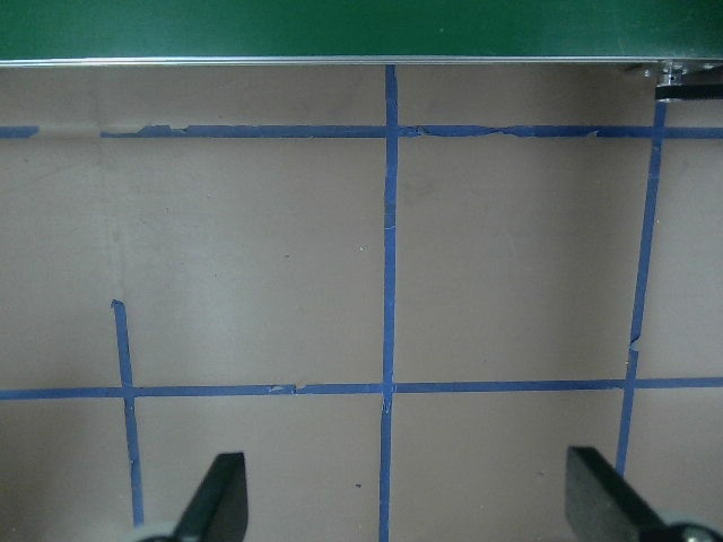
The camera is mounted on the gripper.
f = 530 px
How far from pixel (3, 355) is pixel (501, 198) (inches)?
19 inches.
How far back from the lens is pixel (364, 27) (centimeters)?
37 centimeters.
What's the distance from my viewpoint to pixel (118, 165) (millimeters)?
456 millimeters.
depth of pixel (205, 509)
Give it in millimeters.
115 millimeters.
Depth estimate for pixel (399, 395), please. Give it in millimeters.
511 millimeters.
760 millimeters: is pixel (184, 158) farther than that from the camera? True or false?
False.
